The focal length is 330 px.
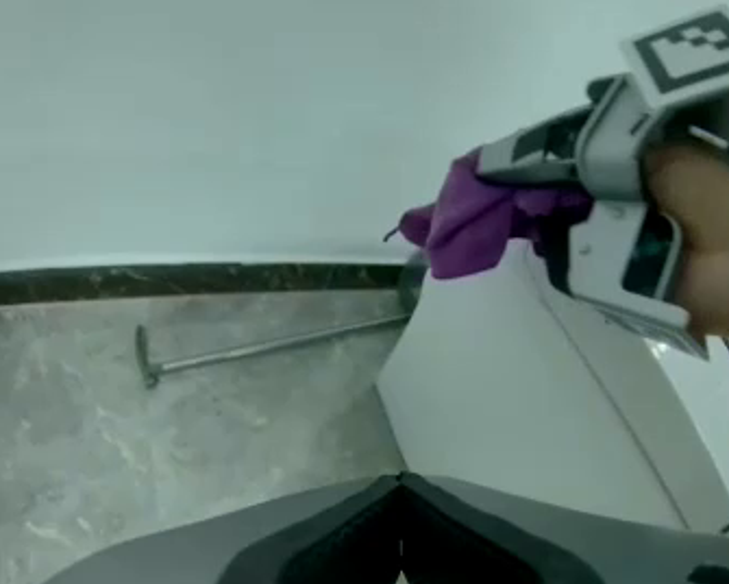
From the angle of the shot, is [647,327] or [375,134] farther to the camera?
[375,134]

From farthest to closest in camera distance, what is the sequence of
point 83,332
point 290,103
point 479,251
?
1. point 83,332
2. point 290,103
3. point 479,251

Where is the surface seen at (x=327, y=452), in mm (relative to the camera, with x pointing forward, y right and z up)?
(574, -72, -298)

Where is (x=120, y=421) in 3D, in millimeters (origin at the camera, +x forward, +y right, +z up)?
(474, -420, -214)

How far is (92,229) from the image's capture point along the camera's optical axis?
48.8 centimetres

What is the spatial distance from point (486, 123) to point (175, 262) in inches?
26.44

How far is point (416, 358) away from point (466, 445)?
0.550 feet

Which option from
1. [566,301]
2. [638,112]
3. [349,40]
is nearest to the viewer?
[638,112]

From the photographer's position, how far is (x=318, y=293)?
82.5 cm

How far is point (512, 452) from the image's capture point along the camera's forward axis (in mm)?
371

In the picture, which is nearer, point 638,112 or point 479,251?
point 638,112

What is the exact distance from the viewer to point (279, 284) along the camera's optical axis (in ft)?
2.503

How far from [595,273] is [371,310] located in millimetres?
719

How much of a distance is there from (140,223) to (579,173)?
2.074 ft

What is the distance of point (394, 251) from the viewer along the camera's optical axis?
2.687 ft

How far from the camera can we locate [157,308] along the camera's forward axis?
63.8 centimetres

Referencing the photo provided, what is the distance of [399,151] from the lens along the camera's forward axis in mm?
596

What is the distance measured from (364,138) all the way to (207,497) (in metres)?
0.656

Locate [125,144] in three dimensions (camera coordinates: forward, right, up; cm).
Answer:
(41.3, -35.4, 21.8)

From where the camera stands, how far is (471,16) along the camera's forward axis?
41.6 centimetres

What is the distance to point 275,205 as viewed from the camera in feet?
1.982

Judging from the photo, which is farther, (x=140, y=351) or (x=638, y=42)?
(x=140, y=351)

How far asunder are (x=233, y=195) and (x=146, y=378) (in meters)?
0.366
